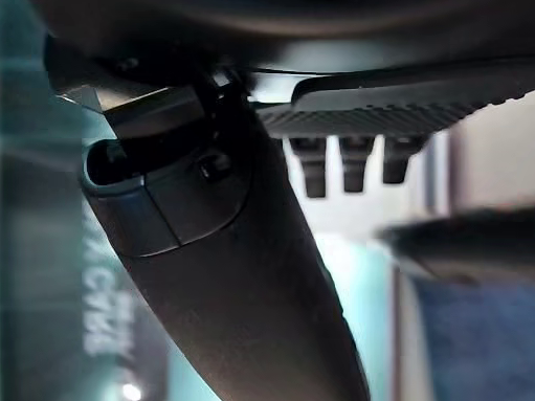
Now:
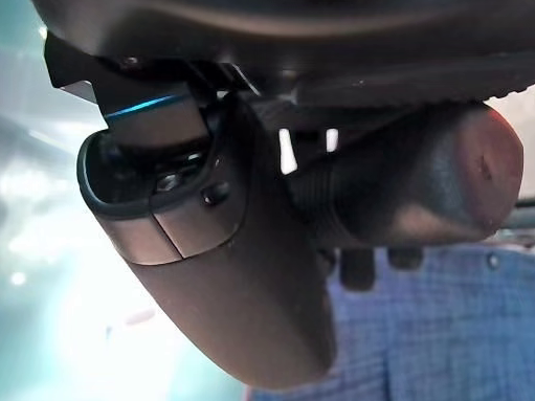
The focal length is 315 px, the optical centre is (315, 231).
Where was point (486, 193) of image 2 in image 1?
moved
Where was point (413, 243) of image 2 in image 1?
moved
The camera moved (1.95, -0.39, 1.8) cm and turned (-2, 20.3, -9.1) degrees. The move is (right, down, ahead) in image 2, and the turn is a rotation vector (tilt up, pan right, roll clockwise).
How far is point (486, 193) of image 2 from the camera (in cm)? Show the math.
Same point in image 1: it moved, so can't triangulate
Depth ≈ 7.5 cm
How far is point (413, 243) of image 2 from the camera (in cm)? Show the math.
Same point in image 1: it moved, so can't triangulate
Depth ≈ 8.4 cm
